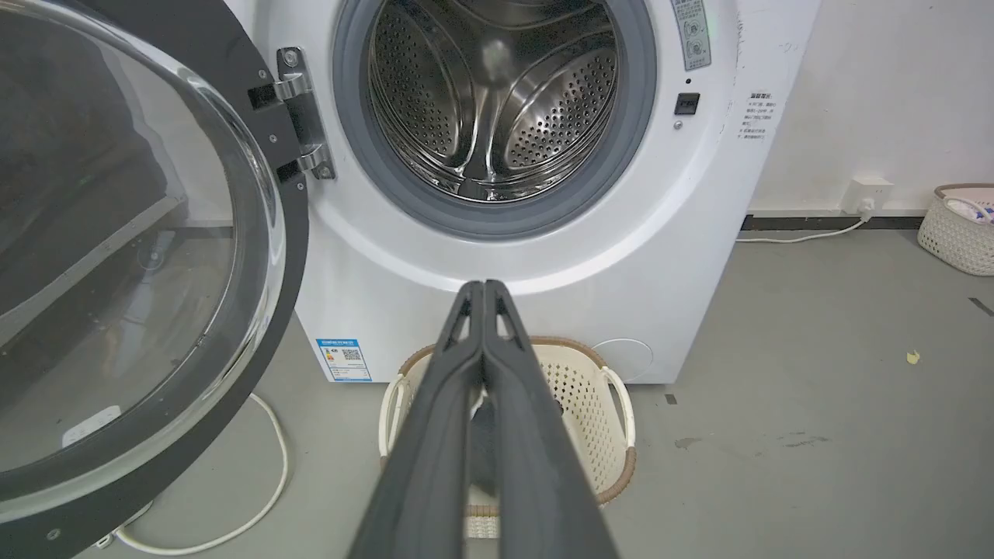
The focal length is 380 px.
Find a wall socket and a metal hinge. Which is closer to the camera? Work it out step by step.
Wall socket: at (867, 187), depth: about 93.4 cm
Metal hinge: at (295, 88), depth: about 38.1 cm
Compare the depths: 38.1 < 93.4
Closer to the camera: metal hinge
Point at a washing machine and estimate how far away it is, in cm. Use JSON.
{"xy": [322, 157], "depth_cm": 43.1}
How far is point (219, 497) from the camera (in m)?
0.546
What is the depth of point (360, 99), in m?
0.400
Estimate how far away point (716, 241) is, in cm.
46.3
